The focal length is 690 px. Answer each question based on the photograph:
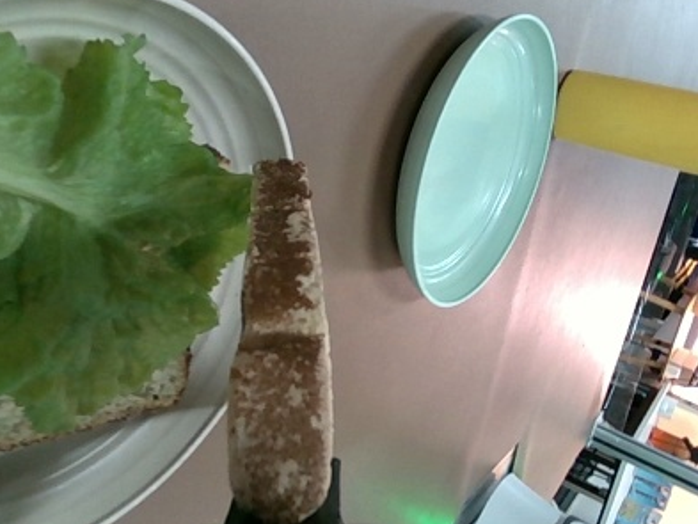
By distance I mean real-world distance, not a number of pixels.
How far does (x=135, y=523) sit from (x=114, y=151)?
0.203 metres

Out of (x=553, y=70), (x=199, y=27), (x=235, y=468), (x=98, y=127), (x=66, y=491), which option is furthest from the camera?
(x=553, y=70)

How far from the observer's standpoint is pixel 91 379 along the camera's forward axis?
20.4cm

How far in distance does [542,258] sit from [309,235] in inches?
23.93

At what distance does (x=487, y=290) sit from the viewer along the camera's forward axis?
62.1cm

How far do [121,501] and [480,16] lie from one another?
0.348 metres

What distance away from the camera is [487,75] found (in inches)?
17.90

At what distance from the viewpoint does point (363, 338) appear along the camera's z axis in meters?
0.452

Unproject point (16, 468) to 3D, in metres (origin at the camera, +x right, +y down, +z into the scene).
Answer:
(-0.116, 0.072, 0.240)

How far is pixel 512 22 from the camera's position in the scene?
1.362ft

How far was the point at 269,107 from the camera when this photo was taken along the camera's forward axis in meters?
0.265

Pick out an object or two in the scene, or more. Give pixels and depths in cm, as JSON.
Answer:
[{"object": "held slice", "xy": [281, 340], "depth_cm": 13.7}, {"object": "lettuce", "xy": [31, 214], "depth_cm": 18.5}]

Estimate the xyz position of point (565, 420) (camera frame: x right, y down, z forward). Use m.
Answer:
(0.365, 0.266, 1.174)

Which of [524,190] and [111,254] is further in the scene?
[524,190]

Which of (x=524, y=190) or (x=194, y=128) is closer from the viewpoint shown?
(x=194, y=128)

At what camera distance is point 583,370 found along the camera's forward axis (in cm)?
116.9

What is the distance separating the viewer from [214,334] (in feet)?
0.982

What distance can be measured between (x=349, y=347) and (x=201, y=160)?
0.792ft
